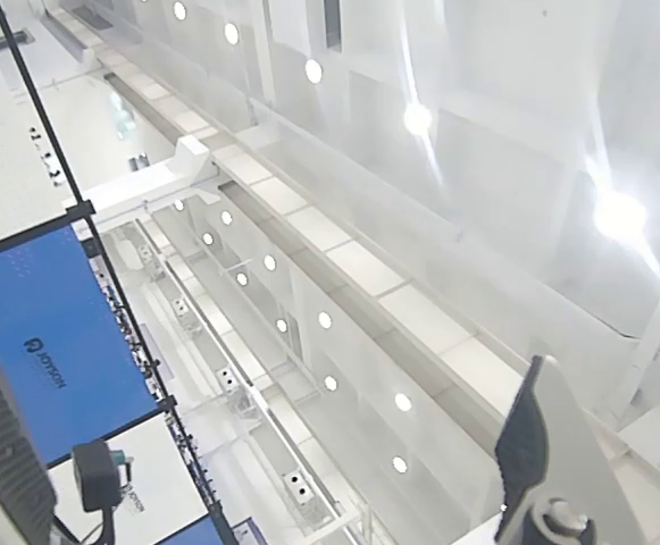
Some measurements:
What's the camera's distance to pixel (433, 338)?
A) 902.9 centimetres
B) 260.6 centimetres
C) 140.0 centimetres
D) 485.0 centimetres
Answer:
A
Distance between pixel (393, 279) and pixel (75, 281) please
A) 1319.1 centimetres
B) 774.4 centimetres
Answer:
B
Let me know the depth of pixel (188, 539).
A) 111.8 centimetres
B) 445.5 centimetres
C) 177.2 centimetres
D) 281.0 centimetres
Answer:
B
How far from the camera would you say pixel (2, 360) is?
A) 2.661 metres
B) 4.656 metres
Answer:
A
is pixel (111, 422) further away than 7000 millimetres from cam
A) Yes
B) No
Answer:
B
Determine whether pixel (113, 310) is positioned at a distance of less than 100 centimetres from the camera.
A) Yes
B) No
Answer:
B
